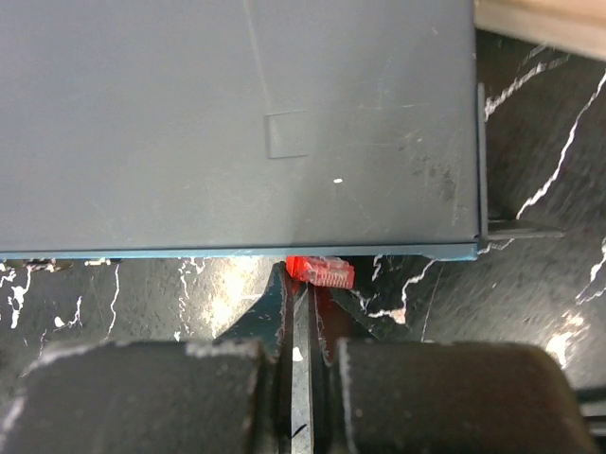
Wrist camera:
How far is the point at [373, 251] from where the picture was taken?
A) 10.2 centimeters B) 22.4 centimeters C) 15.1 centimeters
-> A
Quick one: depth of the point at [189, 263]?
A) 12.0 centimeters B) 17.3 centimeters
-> B
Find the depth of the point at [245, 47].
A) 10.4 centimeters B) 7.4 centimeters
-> A
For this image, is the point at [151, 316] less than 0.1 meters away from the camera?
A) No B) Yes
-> A
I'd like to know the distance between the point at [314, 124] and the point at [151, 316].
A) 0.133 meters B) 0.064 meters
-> A
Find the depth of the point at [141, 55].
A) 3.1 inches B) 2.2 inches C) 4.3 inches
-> C
